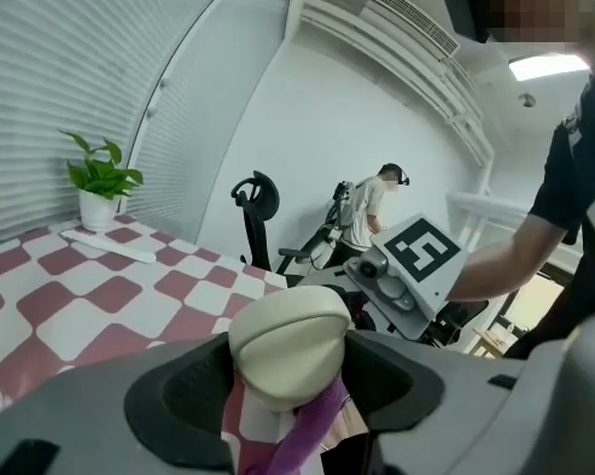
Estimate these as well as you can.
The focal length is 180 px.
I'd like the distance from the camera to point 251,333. 6.5 cm
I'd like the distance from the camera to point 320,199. 183.5 cm
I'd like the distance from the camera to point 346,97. 161.6 cm
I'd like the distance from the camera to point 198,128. 82.2 cm
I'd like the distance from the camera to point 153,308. 22.5 cm
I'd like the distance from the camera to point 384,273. 16.1 cm
